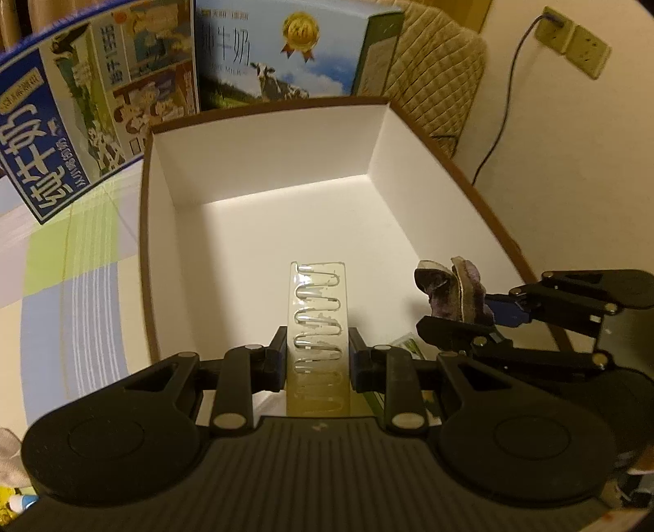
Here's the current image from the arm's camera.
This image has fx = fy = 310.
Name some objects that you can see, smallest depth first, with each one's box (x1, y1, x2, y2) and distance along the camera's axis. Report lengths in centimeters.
blue milk carton box: [196, 0, 403, 110]; 30.4 cm
white cardboard box: [140, 97, 535, 360]; 33.1 cm
beige quilted chair: [368, 0, 486, 157]; 51.3 cm

